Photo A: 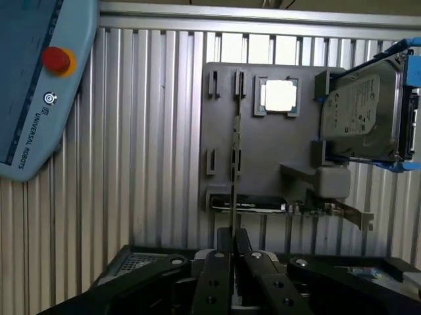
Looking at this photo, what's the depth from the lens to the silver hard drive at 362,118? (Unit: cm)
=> about 27.5 centimeters
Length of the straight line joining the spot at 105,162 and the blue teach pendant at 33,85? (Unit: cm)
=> about 13.6 centimeters
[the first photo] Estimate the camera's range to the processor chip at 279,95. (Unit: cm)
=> about 35.8 centimeters
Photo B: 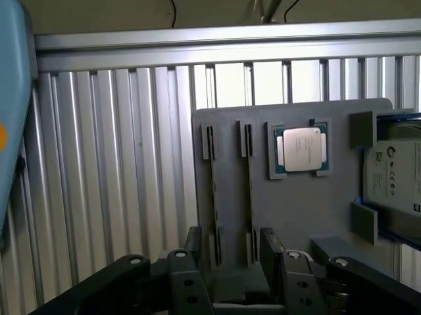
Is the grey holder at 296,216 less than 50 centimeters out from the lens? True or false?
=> true
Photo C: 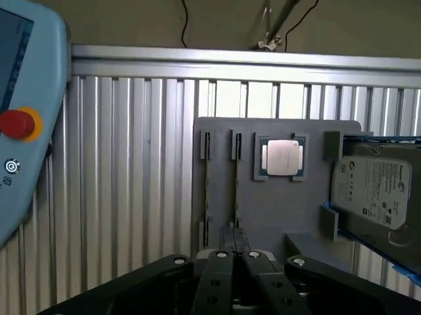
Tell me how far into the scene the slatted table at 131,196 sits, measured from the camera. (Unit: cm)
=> about 32.9 centimeters
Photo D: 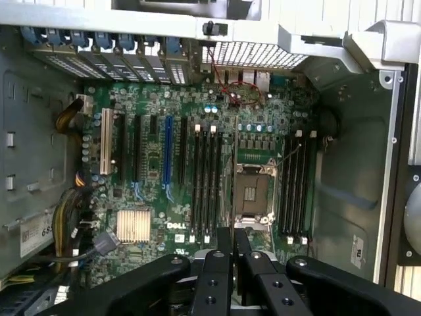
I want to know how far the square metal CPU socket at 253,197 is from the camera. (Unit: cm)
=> about 36.6 centimeters
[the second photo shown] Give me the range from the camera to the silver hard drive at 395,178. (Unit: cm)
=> about 22.0 centimeters
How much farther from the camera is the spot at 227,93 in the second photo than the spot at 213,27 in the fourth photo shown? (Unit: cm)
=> 6.8 centimeters
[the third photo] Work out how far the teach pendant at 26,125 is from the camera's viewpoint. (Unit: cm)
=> about 26.1 centimeters
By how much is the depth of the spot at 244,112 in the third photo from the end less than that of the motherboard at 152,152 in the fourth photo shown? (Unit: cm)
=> 9.2 centimeters
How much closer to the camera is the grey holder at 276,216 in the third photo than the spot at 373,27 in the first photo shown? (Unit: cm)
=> 5.2 centimeters
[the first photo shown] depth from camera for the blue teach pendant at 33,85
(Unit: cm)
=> about 33.4 centimeters
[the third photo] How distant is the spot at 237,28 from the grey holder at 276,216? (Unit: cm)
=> about 102.3 centimeters
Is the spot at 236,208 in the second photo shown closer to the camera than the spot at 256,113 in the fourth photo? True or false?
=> true
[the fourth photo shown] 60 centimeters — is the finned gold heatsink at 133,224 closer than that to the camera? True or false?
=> true
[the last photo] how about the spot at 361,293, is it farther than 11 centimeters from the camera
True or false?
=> false
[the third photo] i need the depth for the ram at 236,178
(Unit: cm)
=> about 31.6 centimeters
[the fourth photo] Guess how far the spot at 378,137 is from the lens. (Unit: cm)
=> about 24.0 centimeters
